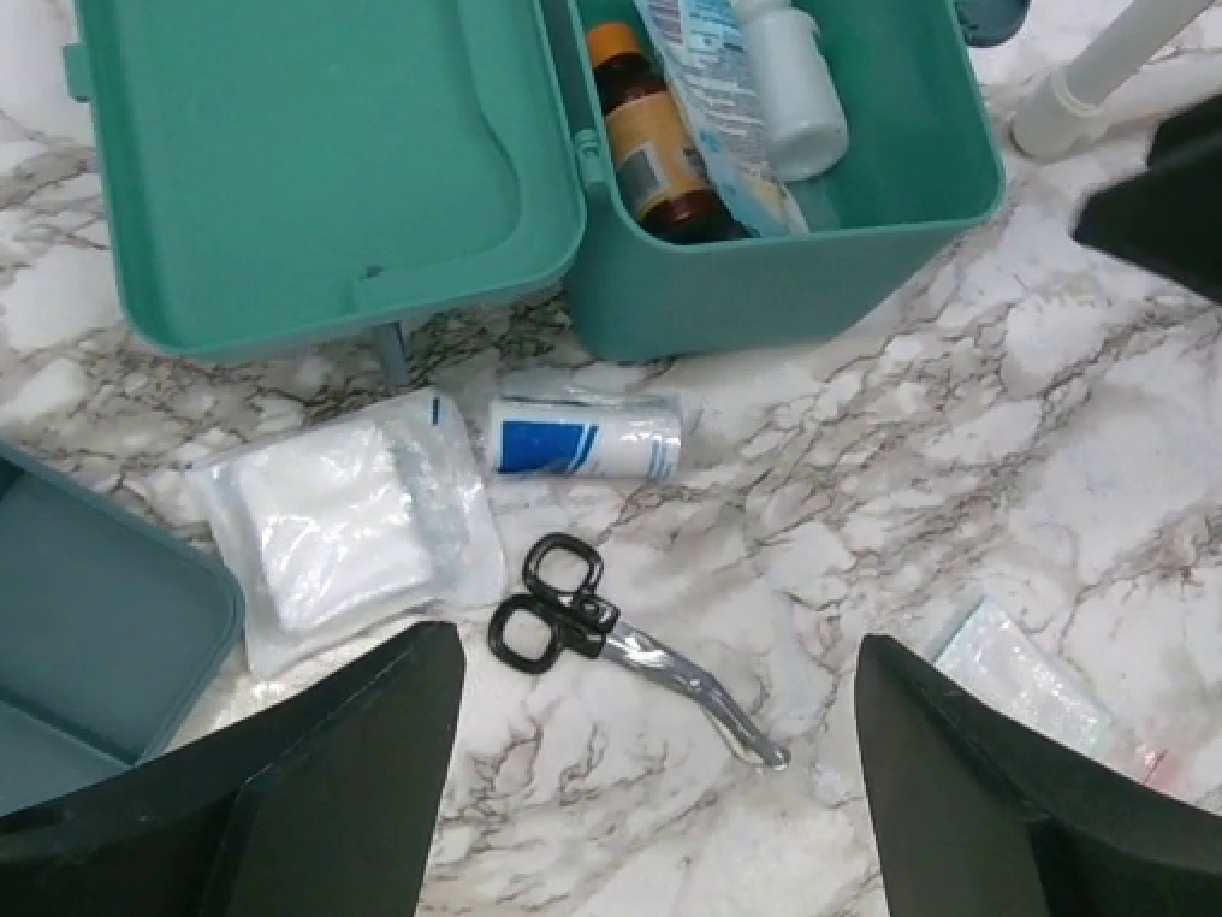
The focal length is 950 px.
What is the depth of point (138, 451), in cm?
37.8
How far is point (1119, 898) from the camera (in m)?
0.057
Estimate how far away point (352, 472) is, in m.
0.379
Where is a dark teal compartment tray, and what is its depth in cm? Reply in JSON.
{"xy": [75, 629], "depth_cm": 35.9}
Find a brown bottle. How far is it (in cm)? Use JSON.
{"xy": [665, 188], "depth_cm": 39.7}
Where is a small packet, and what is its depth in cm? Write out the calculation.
Location: (354, 521)
Edge pixels: (234, 570), (481, 489)
Apparent span = sqrt((481 - 234)^2 + (570 - 489)^2) = 260 px
Real span ≈ 10.2 cm
Depth = focal length * real span / apparent span = 950 * 10.2 / 260 = 37.3 cm
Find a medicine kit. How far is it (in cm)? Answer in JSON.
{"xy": [354, 143], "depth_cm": 34.9}
